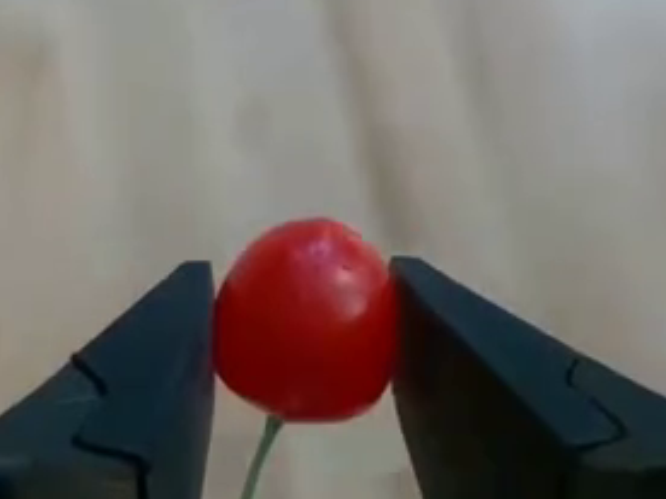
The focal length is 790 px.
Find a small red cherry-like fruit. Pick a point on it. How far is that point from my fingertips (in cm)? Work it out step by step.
Where the fingertips would meet: pixel (319, 303), depth ≈ 10.9 cm
Small red cherry-like fruit: pixel (307, 297), depth ≈ 9.4 cm
Forward = object depth - fingertip depth = 9.4 - 10.9 = -1.5 cm
Right of the fingertips ≈ -0.3 cm
Down from the fingertips ≈ -0.3 cm
Total distance = √(forward² + right² + down²) = √((-1.5)² + (-0.3)² + (-0.3)²) = 1.6 cm
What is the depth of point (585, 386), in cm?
6.9
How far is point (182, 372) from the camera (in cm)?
7.6
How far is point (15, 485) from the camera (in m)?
0.036
